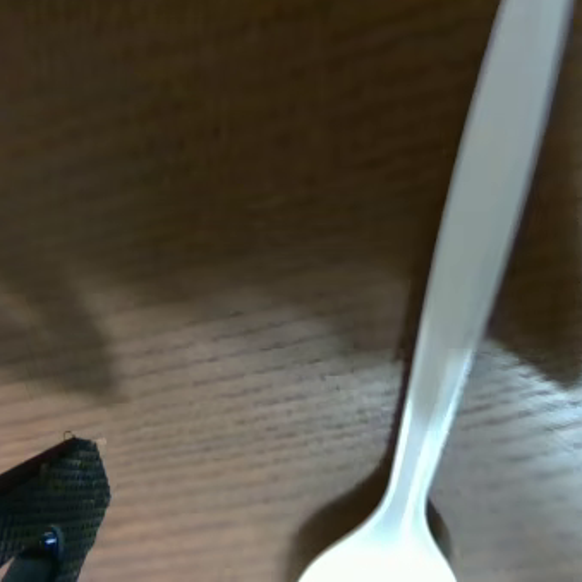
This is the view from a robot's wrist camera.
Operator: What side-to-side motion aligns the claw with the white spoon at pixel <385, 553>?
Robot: Right 0.3 inches
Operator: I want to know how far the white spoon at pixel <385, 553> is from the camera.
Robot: 4.6 inches
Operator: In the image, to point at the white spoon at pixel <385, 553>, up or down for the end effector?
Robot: Down
